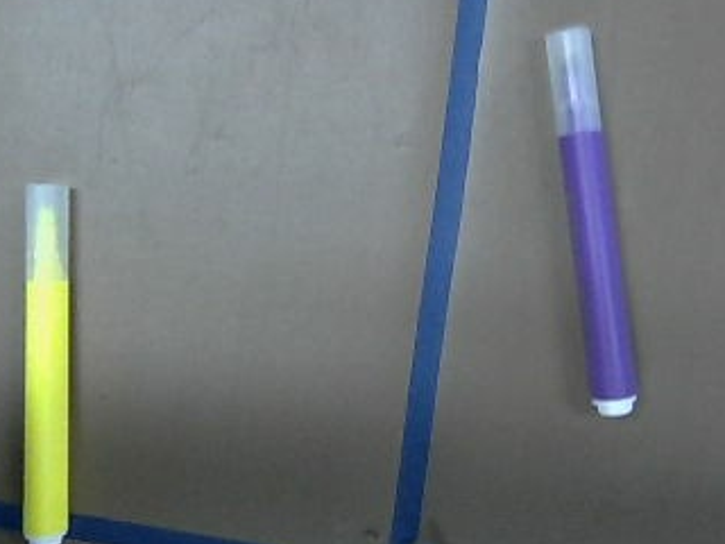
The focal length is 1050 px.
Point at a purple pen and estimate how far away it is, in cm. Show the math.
Pixel: (594, 225)
Opposite edges: (567, 29), (618, 418)
Size in pixels = √((618 − 567)² + (418 − 29)²) = 392 px
Physical size ≈ 13.5 cm
Distance from the camera = focal length × physical size ÷ size in pixels = 1050 × 13.5 ÷ 392 = 36.2 cm
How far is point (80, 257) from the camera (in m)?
0.388
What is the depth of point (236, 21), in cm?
37.9
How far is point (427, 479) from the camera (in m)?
0.379
